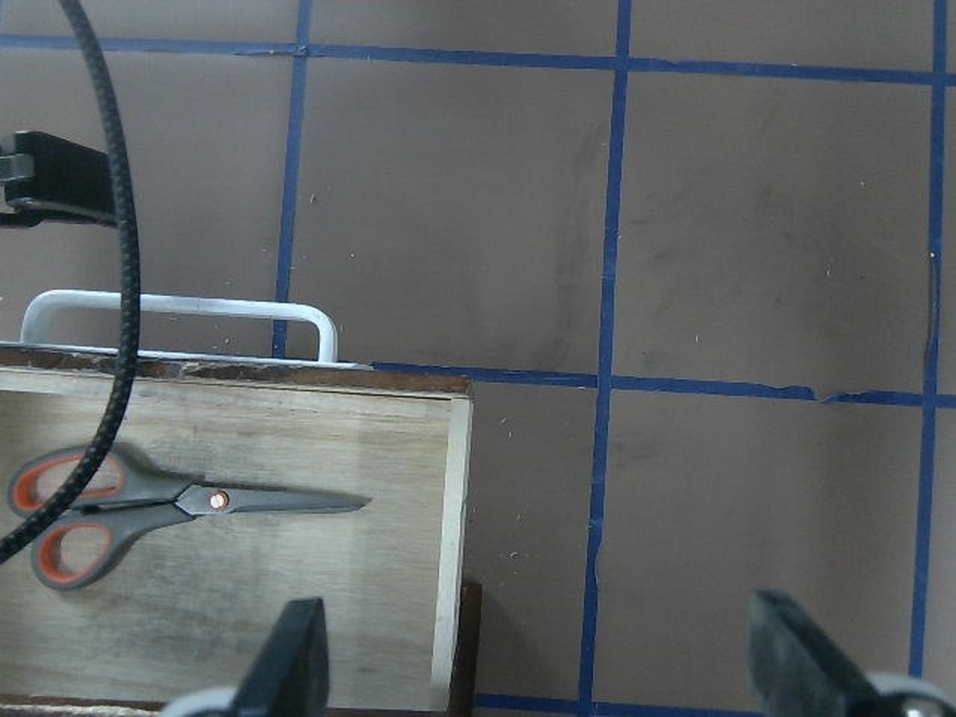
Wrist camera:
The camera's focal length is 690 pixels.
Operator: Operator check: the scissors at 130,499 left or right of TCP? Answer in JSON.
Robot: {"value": "left"}
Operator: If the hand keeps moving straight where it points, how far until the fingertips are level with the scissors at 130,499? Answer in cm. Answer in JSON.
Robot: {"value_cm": 21.5}
